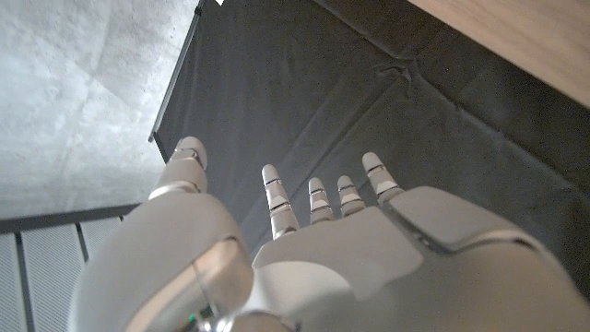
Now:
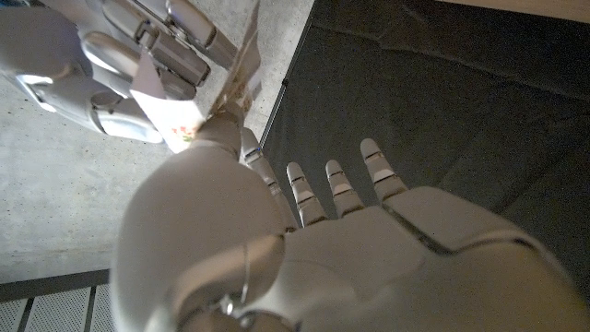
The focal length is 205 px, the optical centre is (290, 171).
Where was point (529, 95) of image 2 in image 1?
[371, 50]
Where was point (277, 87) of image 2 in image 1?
[190, 15]
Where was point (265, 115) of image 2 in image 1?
[177, 48]
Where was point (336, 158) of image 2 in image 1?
[245, 95]
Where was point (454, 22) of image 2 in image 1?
out of view
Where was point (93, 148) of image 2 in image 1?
out of view
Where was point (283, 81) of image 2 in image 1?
[196, 9]
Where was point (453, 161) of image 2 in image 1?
[325, 98]
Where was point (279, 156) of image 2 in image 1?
[192, 94]
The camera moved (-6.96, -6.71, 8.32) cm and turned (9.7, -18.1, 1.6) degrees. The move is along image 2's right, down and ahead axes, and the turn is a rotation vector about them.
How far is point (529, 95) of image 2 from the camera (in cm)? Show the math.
In image 1: (371, 50)
Lens distortion: small, but non-square pixels can throw off triangulation
Depth ≈ 32.4 cm
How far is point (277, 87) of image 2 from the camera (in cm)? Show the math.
In image 1: (190, 15)
Lens distortion: small, but non-square pixels can throw off triangulation
Depth ≈ 90.4 cm
